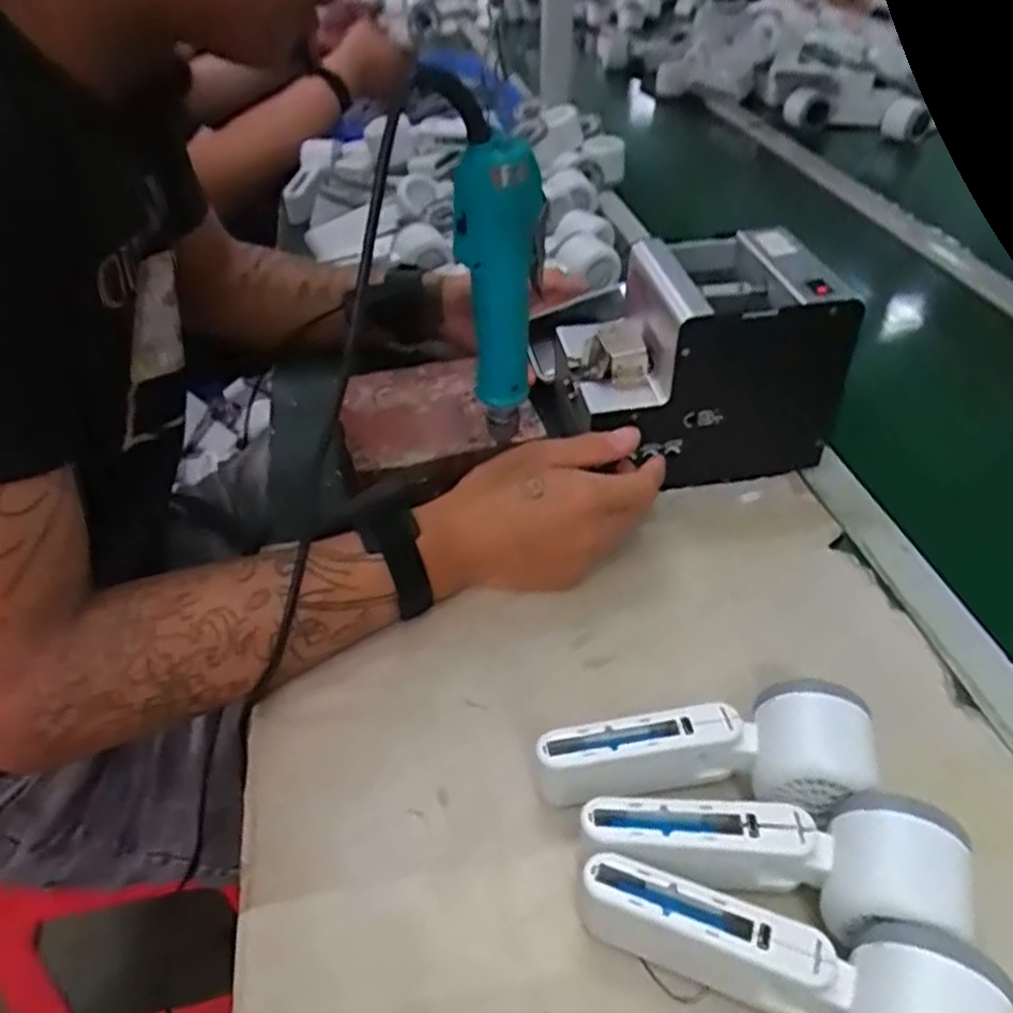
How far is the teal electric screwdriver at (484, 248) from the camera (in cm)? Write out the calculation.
Opposite edges: (432, 63), (508, 439)
Real size parallel to the image plane ~ 22.1 cm
Apparent size = sqrt((508 - 432)**2 + (439 - 63)**2) = 384 px
Focal length ~ 780 px
Distance = focal length * real size / apparent size = 780 * 22.1 / 384 = 44.9 cm
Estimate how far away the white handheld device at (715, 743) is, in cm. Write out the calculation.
Opposite edges: (534, 749), (875, 747)
Real size parallel to the image plane ~ 17.4 cm
Apparent size = sqrt((875 - 534)**2 + (749 - 747)**2) = 341 px
Distance = focal length * real size / apparent size = 780 * 17.4 / 341 = 39.8 cm
